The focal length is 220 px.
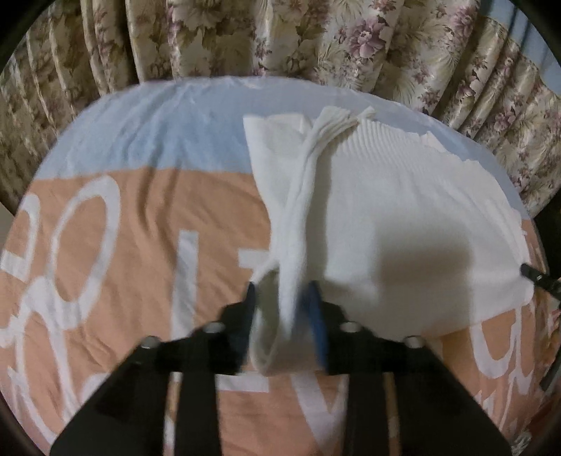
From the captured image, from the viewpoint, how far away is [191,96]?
25.6cm

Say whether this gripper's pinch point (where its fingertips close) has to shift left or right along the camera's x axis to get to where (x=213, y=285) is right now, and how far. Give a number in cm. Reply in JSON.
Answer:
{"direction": "left", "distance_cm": 4.6}

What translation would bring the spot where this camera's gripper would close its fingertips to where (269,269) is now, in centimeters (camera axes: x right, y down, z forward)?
(-0.7, -0.9, 0.8)

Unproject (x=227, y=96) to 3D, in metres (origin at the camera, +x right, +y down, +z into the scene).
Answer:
(-0.077, -0.192, 0.261)

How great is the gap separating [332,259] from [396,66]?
62.4 cm

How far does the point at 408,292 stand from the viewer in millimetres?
138

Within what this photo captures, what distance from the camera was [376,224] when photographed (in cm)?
15.5

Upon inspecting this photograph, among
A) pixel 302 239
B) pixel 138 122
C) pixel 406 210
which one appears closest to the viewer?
pixel 302 239

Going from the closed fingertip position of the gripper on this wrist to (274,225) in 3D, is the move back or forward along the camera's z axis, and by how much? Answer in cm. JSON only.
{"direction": "forward", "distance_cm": 2.4}

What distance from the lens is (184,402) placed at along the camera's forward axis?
4.2 cm

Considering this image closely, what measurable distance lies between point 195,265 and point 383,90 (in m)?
0.67

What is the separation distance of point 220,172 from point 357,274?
0.15 metres

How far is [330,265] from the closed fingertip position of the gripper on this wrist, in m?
0.04

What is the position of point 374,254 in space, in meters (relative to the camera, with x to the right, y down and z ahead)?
(0.068, 0.017, 0.144)

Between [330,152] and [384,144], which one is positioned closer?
[330,152]

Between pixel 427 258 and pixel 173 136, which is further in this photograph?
pixel 173 136

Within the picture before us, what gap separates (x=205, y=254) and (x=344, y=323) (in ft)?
0.36

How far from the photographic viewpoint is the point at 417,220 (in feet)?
0.53

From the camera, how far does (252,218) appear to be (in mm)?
170

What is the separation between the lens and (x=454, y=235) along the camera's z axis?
159 millimetres

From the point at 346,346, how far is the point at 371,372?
17 mm

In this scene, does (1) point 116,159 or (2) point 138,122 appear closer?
(1) point 116,159

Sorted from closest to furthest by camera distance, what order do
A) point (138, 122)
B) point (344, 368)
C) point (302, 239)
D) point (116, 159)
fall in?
1. point (344, 368)
2. point (302, 239)
3. point (116, 159)
4. point (138, 122)

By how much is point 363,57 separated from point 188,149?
0.45 metres

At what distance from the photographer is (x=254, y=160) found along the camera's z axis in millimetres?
182

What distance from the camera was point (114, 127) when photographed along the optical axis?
8.38 inches

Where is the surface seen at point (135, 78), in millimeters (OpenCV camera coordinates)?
(-410, -430, 388)
